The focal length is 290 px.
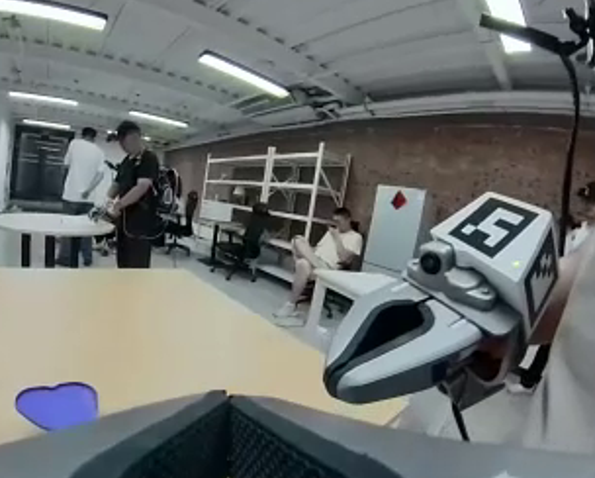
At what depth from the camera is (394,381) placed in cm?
17.9

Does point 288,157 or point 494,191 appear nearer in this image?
point 494,191

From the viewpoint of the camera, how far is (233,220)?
521.9 cm

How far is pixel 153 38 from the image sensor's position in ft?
9.730

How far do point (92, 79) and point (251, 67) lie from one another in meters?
2.909

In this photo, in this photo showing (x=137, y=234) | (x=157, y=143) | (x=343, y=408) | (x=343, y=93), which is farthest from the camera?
(x=157, y=143)

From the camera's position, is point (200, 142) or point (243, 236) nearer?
point (243, 236)

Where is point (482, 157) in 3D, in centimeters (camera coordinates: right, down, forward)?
(215.2, -92.4, 324.5)

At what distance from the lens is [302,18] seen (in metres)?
2.611

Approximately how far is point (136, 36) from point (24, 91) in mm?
2753

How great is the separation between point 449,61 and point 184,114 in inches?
180.38

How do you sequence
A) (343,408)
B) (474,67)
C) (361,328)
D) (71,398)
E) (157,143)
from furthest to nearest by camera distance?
(157,143) > (474,67) > (343,408) > (71,398) > (361,328)

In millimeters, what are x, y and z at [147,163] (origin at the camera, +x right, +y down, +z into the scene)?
(-1145, -611, 2063)

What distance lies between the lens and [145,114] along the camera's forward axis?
491.5cm

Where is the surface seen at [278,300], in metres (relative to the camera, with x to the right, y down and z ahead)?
(-0.222, 0.785, 3.706)

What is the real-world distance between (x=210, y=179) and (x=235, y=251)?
193.1 cm

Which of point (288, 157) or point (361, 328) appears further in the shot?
point (288, 157)

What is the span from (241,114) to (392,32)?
3.238 m

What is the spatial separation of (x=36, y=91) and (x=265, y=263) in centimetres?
543.5

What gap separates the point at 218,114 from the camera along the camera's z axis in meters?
5.434

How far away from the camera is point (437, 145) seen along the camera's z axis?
360.7cm

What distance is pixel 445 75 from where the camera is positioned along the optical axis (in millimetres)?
3326

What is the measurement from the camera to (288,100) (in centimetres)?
446.3
